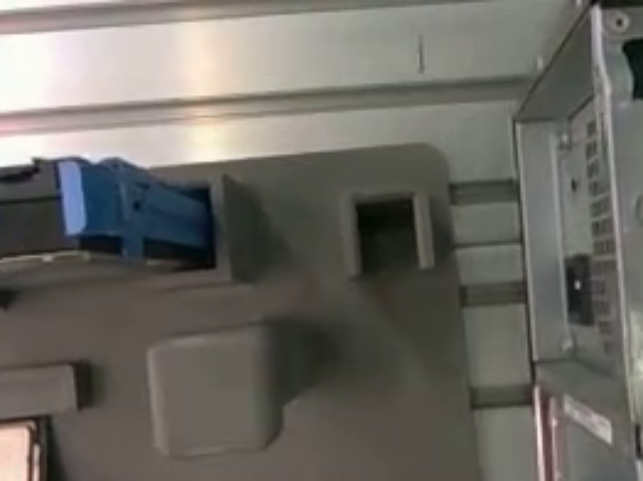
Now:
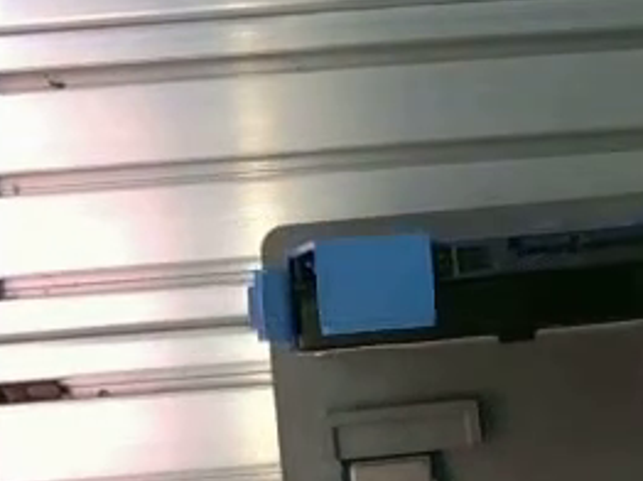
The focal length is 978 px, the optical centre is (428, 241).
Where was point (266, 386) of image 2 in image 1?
out of view
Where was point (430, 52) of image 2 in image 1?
[58, 21]
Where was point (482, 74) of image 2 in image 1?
[107, 42]
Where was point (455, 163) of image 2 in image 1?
[78, 130]
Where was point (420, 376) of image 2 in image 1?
[30, 342]
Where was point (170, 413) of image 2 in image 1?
out of view
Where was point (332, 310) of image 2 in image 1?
out of view
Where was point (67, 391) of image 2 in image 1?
out of view
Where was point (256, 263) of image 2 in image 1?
out of view
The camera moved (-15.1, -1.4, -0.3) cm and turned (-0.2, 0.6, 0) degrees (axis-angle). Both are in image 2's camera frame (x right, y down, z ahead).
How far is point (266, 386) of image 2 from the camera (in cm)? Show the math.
Match in image 1: out of view, so can't triangulate
Depth by eye ≈ 37.4 cm
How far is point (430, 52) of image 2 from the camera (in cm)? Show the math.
Match in image 1: (58, 21)
Lens distortion: small
Corrected for the turn = (58, 21) rotated by (0.2, -0.6, 0) degrees = (46, 17)
Shift in x = 46 - 430 = -384 px
Pixels from centre = 46 - 428 = -382 px
Depth = (focal length * move right - pixels from centre * move ahead) / shift = (978 * (-15.1) - (-382) * (-0.3)) / (-384) = (-14767.8 - 114.6) / (-384) = -14882.4 / (-384) = 38.8 cm
